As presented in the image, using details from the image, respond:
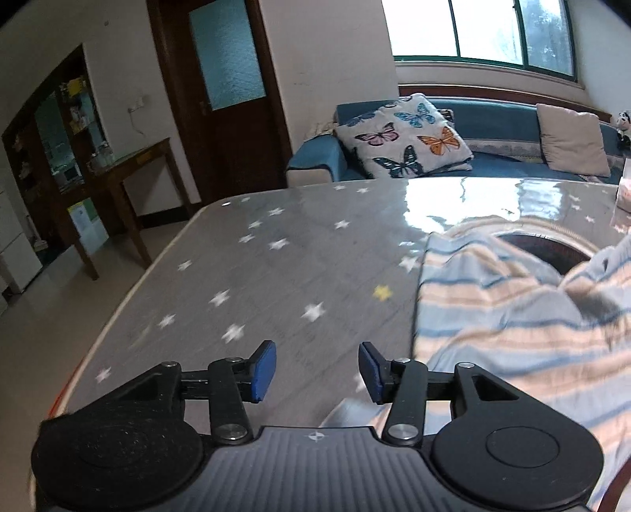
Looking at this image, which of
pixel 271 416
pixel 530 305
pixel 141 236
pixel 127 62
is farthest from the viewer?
pixel 141 236

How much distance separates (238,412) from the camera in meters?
0.071

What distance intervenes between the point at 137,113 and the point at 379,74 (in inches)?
75.85

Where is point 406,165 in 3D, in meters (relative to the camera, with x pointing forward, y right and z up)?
(1.333, 0.437, 0.563)

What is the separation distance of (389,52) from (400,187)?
5.264ft

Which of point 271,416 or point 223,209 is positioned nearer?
point 271,416

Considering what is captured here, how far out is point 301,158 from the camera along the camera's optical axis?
1270 millimetres

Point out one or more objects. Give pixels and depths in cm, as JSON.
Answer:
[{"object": "striped shirt", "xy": [524, 315], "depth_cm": 24.2}]

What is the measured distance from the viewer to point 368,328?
0.277 meters

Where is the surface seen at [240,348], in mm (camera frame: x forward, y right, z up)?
(285, -79, -71)

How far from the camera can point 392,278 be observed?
0.328 meters

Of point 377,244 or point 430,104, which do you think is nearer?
point 377,244

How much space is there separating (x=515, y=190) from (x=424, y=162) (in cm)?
97.5

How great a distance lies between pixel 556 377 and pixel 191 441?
0.884 feet

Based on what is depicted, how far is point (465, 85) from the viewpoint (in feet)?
5.456

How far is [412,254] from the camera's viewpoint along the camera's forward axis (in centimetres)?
35.8

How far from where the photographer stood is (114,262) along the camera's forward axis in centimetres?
216.6

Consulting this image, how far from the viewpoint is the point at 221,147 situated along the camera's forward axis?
2.151m
